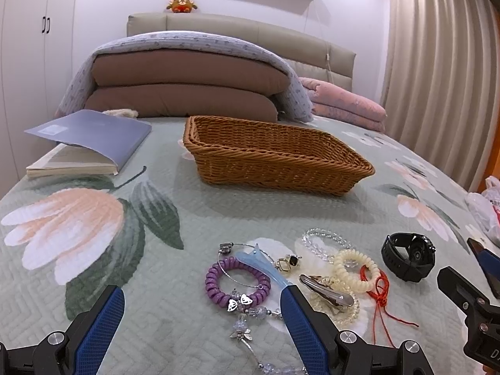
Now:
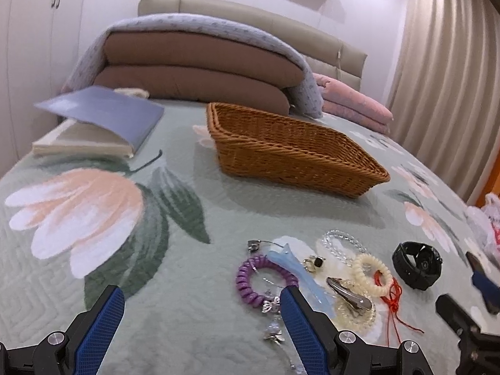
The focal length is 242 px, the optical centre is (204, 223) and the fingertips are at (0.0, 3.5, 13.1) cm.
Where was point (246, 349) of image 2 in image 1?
[212, 348]
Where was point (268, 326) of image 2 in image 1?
[234, 325]
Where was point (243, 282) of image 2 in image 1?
[210, 283]
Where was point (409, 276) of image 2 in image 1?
[399, 269]
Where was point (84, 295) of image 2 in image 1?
[65, 300]
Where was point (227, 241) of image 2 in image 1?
[200, 246]
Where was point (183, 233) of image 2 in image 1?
[158, 241]
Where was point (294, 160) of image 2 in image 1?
[269, 163]
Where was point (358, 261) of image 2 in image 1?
[339, 257]
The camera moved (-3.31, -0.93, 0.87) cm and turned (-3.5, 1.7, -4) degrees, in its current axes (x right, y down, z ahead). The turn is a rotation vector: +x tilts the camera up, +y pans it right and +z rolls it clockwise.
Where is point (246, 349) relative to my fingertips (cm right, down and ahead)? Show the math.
Match in image 1: (212, 348)
Lens distortion: too large to triangulate
Depth by eye ≈ 14.6 cm
Right of the camera ≈ 2.9 cm
Down from the camera ≈ 8.5 cm
Offset = (right, down, depth) − fingertips = (2.9, 8.5, 14.6) − (0.0, 3.5, 13.1) = (2.9, 5.0, 1.5) cm
Would the fingertips close on that exact spot? no
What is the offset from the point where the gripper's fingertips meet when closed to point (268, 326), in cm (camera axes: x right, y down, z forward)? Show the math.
Match in image 1: (234, 325)
Lens distortion: too large to triangulate
Depth by eye ≈ 16.1 cm
Right of the camera ≈ 4.7 cm
Down from the camera ≈ 7.5 cm
Offset = (right, down, depth) − fingertips = (4.7, 7.5, 16.1) − (0.0, 3.5, 13.1) = (4.7, 4.0, 3.0) cm
Would the fingertips close on that exact spot? no
